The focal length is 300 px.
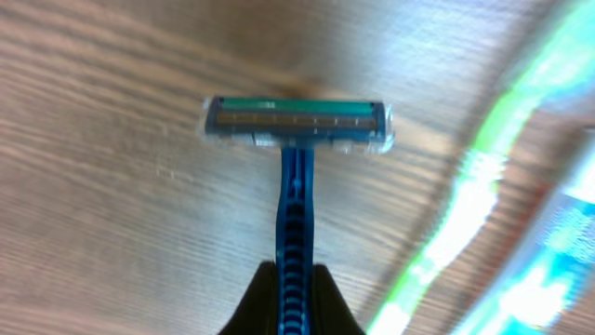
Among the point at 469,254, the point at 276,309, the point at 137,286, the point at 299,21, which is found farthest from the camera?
the point at 137,286

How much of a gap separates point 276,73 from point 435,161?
0.236 ft

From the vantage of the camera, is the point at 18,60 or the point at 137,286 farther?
the point at 137,286

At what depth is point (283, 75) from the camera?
0.112m

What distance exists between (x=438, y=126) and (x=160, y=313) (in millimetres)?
171

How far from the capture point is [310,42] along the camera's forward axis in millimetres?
107

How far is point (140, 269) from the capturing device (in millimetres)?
155

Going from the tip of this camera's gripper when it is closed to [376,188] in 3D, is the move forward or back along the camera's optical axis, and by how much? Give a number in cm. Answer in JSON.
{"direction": "forward", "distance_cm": 3.3}

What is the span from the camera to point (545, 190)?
0.124 meters

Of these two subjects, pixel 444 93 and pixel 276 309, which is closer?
pixel 276 309

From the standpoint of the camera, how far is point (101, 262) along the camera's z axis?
0.155 metres

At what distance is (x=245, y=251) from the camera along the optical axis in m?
0.146

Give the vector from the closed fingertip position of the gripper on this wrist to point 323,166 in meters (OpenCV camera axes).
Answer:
(0.011, -0.035, 0.030)

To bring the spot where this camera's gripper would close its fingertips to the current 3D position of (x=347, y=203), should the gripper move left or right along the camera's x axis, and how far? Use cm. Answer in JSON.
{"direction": "right", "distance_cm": 2.2}

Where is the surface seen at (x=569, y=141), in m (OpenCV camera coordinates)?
(0.104, -0.010, 0.115)

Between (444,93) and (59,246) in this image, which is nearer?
(444,93)

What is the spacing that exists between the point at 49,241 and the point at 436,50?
198 mm

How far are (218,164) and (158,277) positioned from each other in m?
0.076

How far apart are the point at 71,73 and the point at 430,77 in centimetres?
13.8

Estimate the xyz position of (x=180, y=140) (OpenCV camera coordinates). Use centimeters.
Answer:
(-4.9, -1.1, 12.5)

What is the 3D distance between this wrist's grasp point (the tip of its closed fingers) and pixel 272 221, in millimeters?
45

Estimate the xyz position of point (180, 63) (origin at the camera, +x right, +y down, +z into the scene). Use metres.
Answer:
(-0.044, -0.039, 0.113)

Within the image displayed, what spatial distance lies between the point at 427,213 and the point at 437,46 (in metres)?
0.068

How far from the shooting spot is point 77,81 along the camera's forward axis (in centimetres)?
11.8

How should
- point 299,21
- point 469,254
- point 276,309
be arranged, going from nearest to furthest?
point 276,309 → point 299,21 → point 469,254

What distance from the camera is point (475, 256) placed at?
0.139 m

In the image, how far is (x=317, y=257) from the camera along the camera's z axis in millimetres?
145
